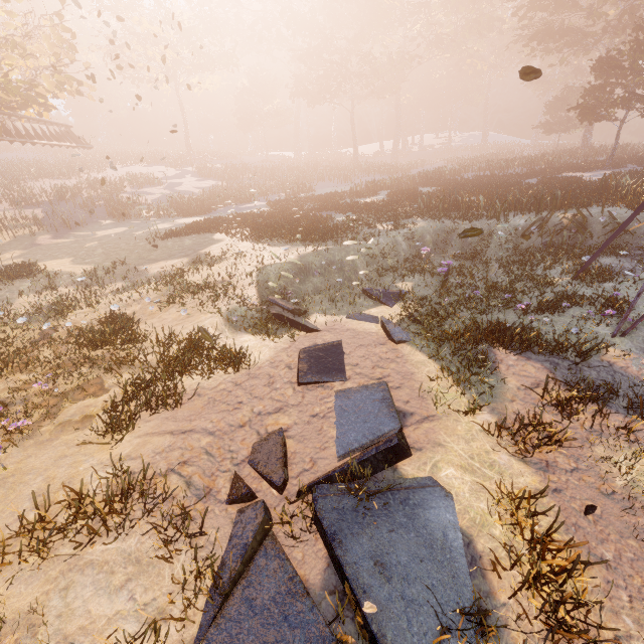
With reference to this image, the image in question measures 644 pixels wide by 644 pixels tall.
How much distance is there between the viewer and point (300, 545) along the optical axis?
4.06m

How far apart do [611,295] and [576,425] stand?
5300mm

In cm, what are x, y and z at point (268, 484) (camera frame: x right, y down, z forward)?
(-82, 247, 489)

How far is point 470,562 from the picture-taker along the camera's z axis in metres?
3.71

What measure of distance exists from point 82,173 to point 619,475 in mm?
51614

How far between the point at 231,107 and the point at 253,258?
238 ft

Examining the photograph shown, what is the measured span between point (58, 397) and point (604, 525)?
968cm

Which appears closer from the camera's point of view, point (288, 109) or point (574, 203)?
point (574, 203)

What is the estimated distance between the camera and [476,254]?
12883mm

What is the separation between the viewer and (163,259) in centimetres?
1582

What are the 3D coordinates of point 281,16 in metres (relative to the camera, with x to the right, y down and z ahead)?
(-4.96, -37.14, 39.16)

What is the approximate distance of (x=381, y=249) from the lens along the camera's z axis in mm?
13031

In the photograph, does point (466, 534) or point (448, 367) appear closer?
point (466, 534)

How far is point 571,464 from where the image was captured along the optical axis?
15.3 feet

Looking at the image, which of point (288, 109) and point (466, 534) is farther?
point (288, 109)

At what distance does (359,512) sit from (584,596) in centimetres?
232

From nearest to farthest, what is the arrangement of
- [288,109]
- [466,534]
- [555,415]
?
[466,534]
[555,415]
[288,109]

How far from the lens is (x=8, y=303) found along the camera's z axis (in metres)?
11.4

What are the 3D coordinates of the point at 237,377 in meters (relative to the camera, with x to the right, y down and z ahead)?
(-1.94, 1.29, 7.43)

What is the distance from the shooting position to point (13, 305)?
11695 millimetres

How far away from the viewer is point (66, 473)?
199 inches

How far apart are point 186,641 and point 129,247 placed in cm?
1889

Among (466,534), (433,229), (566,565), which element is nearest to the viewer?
(566,565)
